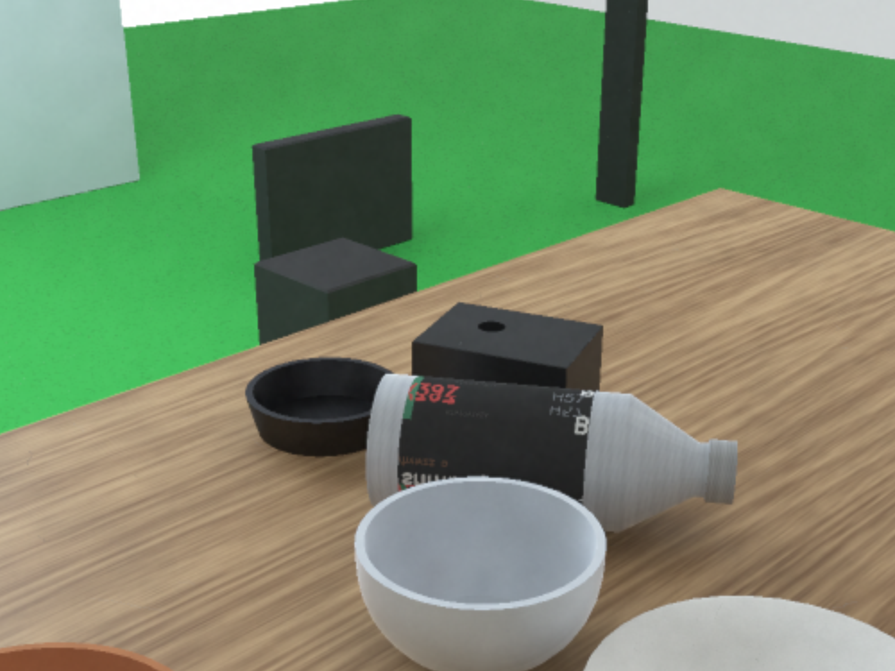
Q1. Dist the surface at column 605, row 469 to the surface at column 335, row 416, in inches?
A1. 8 inches

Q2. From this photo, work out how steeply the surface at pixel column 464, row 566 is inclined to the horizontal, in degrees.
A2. 53 deg

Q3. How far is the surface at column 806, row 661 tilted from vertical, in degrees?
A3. 60 deg

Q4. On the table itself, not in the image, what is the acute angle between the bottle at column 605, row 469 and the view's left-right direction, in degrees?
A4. 11 deg

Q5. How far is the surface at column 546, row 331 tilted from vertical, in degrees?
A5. 90 deg

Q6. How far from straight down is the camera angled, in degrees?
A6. 67 deg

